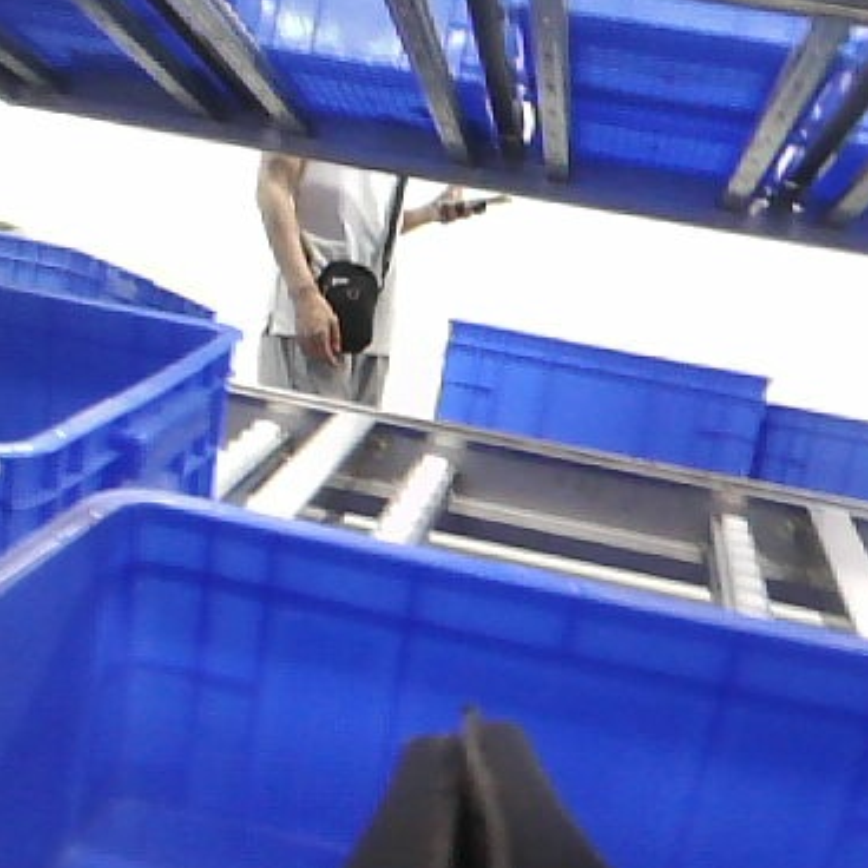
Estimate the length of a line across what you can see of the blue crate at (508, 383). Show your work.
Actual size ≈ 42.6 cm
Opposite edges: (443, 369), (759, 428)
Size in the image = √((759 − 443)² + (428 − 369)²) = 321 px
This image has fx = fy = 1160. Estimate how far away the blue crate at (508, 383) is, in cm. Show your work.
Depth = focal length × actual size / size in the image = 1160 × 42.6 / 321 = 153.9 cm
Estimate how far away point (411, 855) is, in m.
0.088
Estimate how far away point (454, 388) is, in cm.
157.3
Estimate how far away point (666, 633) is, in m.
0.489
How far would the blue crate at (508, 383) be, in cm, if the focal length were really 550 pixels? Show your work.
Depth = focal length × actual size / size in the image = 550 × 42.6 / 321 = 73.0 cm
